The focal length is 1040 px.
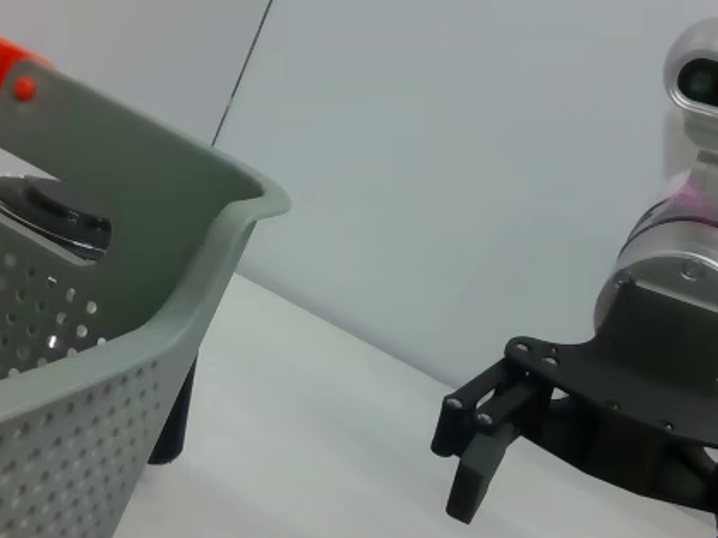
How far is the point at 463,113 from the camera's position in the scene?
0.87 m

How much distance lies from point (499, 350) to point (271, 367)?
0.22 metres

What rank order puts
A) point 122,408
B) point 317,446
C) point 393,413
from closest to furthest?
point 122,408
point 317,446
point 393,413

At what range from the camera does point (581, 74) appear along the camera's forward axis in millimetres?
836

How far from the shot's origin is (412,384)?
857 millimetres

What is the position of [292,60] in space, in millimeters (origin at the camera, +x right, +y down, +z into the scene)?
(-58, -182, 912)

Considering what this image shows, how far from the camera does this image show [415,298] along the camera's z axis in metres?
0.90

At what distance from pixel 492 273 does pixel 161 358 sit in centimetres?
62.5

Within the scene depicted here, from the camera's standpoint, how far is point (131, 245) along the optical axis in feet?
1.26

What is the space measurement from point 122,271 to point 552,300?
54.0cm

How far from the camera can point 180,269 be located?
376 mm

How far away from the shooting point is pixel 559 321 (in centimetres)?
86.5

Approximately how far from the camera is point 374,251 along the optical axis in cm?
90.9

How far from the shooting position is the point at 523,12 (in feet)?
2.77

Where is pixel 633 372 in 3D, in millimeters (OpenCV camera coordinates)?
(100, 38, 391)

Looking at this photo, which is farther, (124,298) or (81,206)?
(81,206)

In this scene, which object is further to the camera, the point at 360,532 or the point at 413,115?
the point at 413,115

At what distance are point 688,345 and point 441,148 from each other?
1.686ft

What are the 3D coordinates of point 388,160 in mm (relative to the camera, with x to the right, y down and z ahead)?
(25, -93, 896)

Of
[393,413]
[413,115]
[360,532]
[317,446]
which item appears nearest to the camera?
[360,532]

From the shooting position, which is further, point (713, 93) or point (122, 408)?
point (713, 93)

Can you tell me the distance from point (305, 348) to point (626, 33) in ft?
1.14

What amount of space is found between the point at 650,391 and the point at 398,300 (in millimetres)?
532
